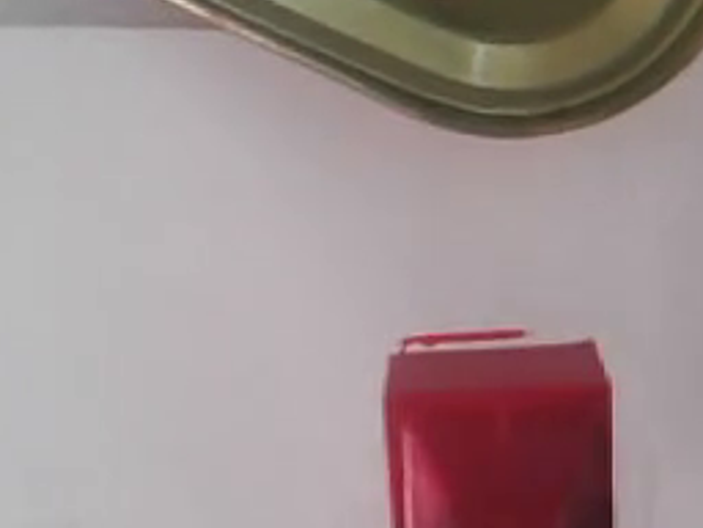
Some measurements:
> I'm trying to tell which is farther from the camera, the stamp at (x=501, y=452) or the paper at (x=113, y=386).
The paper.
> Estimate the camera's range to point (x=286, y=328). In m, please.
Somewhere near 0.164 metres.
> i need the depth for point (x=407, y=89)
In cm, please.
The depth is 15.3 centimetres.
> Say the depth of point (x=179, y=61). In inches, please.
Depth: 6.3 inches.
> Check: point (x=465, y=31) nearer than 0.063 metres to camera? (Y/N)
N
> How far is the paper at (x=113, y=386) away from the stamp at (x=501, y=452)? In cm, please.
Approximately 6.6 centimetres.
